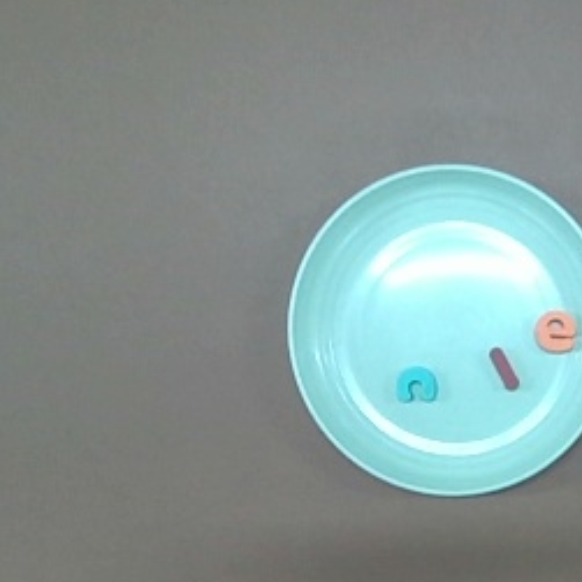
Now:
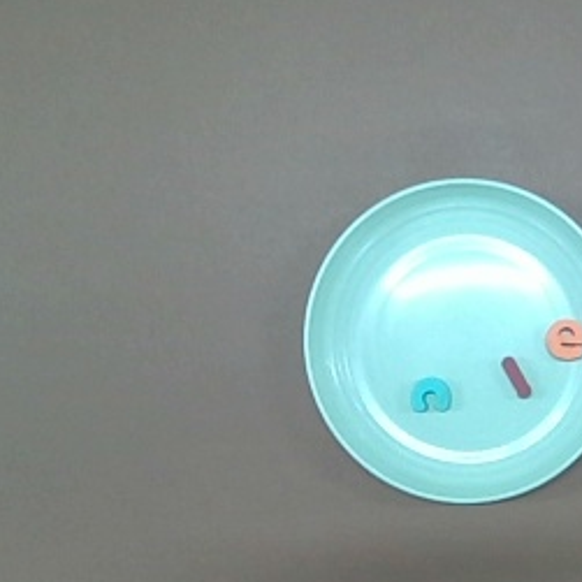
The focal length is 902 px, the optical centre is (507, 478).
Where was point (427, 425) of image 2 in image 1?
[413, 415]
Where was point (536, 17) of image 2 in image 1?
[532, 1]
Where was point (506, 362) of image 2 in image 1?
[494, 353]
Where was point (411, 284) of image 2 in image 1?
[399, 271]
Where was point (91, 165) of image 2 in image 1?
[76, 143]
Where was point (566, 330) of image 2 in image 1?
[556, 322]
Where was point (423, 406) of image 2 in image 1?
[408, 396]
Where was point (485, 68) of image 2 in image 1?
[479, 52]
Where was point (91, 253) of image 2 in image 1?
[74, 233]
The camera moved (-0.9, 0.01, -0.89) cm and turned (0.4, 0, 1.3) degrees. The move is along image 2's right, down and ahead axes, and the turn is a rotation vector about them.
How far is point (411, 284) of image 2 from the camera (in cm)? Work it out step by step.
Same point in image 1: (399, 271)
Lens distortion: small
Without the rotation = (399, 271) rotated by (-0.4, 0, -1.3) degrees = (395, 280)
Disparity in x = 395 - 411 = -16 px
Pixels from centre = 395 - 507 = -112 px
Depth = (focal length * move right - pixels from centre * move ahead) / disparity = (902 * (-0.9) - (-112) * (-0.89)) / (-16) = (-811.8 - 99.68) / (-16) = -911.48 / (-16) = 57.0 cm
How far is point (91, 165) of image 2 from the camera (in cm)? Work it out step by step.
Same point in image 1: (76, 143)
Lens distortion: small
Without the rotation = (76, 143) rotated by (-0.4, 0, -1.3) degrees = (70, 160)
Disparity in x = 70 - 91 = -21 px
Pixels from centre = 70 - 507 = -437 px
Depth = (focal length * move right - pixels from centre * move ahead) / disparity = (902 * (-0.9) - (-437) * (-0.89)) / (-21) = (-811.8 - 388.93) / (-21) = -1200.73 / (-21) = 57.2 cm
